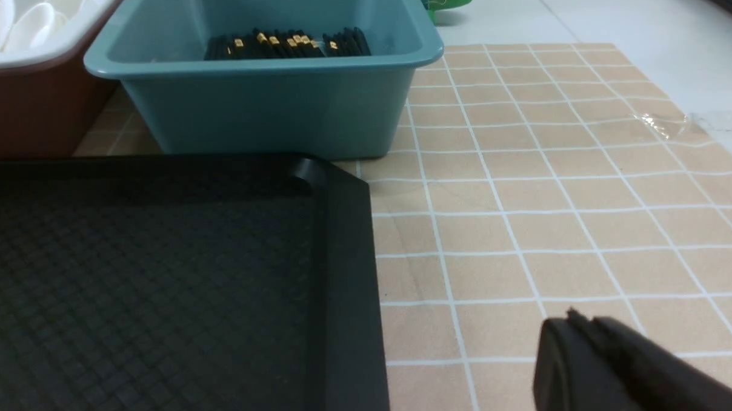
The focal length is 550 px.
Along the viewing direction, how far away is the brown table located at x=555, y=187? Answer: 38.8 centimeters.
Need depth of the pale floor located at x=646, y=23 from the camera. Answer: 63.1 centimeters.
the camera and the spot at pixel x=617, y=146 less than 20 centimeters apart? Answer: No.
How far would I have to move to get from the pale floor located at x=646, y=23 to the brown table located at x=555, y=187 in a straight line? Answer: 36.5 centimeters.
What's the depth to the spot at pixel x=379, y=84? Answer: 35.6 centimeters.
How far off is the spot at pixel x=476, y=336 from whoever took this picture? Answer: 28.7 centimeters.
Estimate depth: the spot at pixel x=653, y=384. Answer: 8.6 centimeters.
